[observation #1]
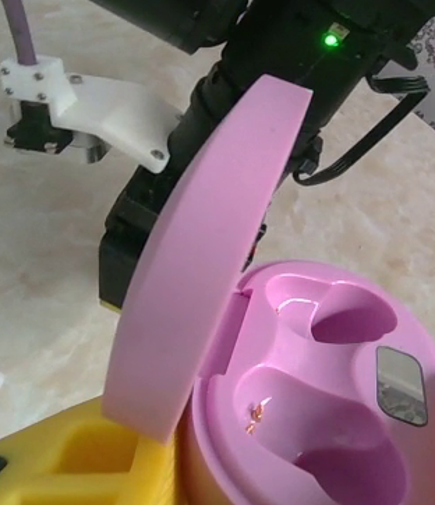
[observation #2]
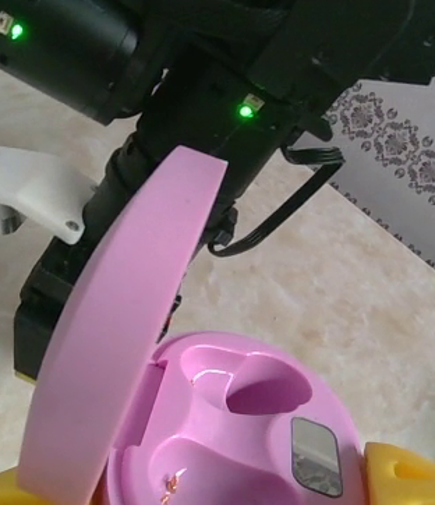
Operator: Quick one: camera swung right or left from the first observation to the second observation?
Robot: right
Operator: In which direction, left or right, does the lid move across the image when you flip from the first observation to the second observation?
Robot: left
